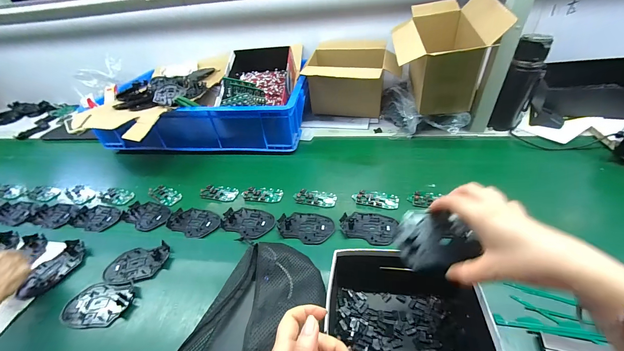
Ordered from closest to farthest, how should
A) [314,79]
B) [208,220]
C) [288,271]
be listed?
1. [288,271]
2. [208,220]
3. [314,79]

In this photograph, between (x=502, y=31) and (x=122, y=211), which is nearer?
(x=502, y=31)

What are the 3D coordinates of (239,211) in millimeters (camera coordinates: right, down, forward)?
(-165, 81, 598)

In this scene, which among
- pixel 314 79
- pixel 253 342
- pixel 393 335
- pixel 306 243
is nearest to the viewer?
pixel 253 342

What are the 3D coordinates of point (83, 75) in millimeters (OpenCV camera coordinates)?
(-766, -335, 886)

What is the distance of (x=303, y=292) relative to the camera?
412 mm

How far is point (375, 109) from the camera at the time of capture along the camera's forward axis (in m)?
0.830

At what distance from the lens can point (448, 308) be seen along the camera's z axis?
0.391 meters

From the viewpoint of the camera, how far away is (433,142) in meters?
0.776

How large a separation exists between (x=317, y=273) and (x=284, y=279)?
0.054 metres

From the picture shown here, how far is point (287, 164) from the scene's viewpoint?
79.1 cm

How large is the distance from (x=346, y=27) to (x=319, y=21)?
0.418 feet

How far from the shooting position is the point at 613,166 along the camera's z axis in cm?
63.4

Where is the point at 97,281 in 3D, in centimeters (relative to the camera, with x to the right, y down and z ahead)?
(-39.3, 19.4, 48.5)

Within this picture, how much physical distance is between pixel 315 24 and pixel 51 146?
121.0 centimetres

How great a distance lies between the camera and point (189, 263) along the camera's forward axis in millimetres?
500

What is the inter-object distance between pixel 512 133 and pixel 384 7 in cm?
79.0

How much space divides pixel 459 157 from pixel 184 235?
2.523ft

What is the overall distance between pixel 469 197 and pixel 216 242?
1.497 ft

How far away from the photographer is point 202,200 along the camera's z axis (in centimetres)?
63.1

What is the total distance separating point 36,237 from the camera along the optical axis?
1.848 feet

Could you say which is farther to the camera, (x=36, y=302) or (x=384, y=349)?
(x=36, y=302)

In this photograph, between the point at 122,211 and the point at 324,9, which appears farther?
the point at 324,9
